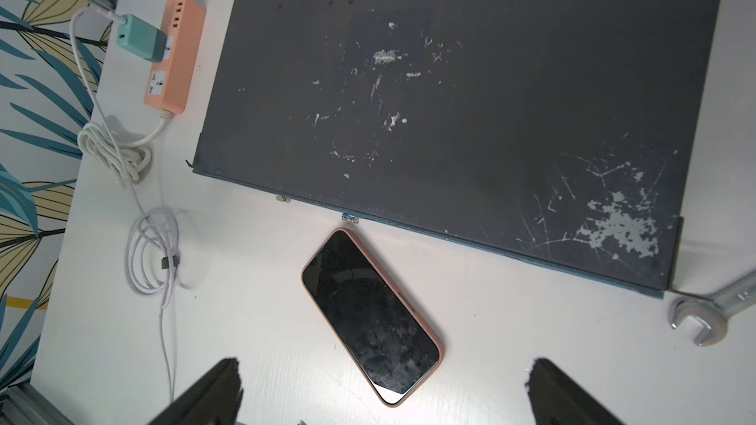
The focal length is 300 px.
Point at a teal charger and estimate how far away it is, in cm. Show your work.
Location: (139, 37)
Opposite edges: (134, 53), (149, 24)
Span in pixels = sqrt((149 - 134)^2 + (53 - 24)^2) = 33 px
Real span ≈ 4.4 cm
Distance = focal length * real span / span in pixels = 300 * 4.4 / 33 = 40.0 cm
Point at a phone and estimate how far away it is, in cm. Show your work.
Location: (394, 347)
Opposite edges: (315, 254), (421, 382)
Span in pixels = sqrt((421 - 315)^2 + (382 - 254)^2) = 166 px
Real span ≈ 14.9 cm
Distance = focal length * real span / span in pixels = 300 * 14.9 / 166 = 26.9 cm
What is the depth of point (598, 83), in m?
0.197
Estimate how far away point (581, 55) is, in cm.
20.3
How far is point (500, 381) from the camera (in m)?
0.238
